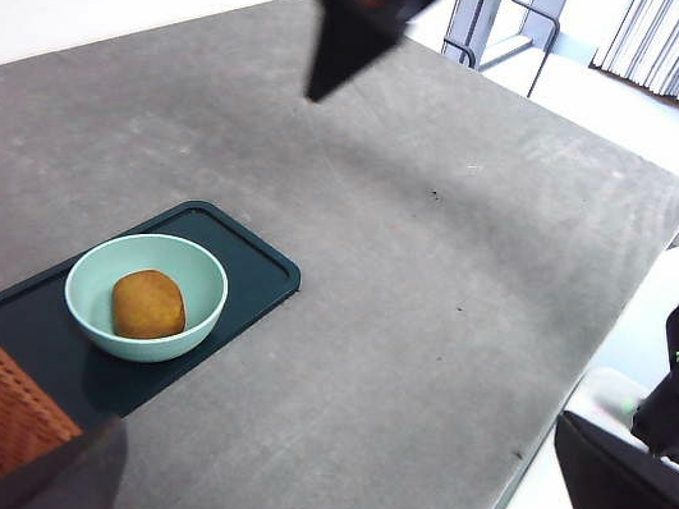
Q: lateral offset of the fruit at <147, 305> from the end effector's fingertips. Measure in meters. Left: 0.16m.
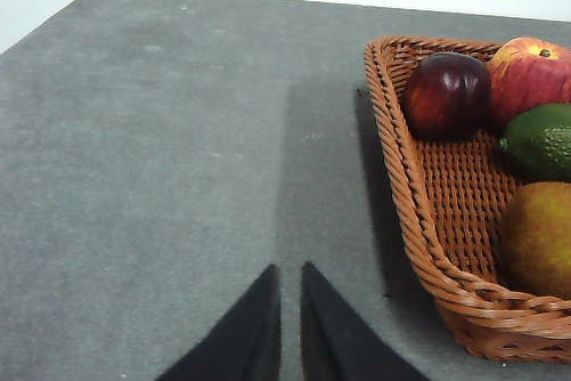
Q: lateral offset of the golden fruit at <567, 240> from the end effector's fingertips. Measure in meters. Right: 0.13m.
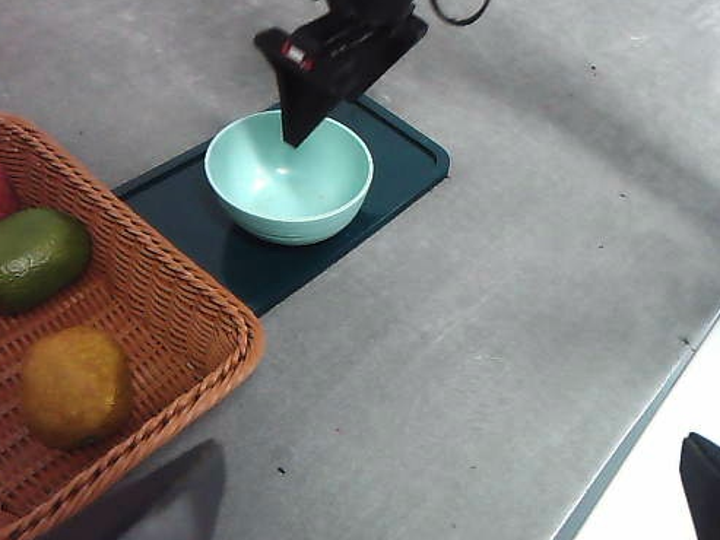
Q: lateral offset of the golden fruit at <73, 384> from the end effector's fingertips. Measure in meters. Left: 0.21m.
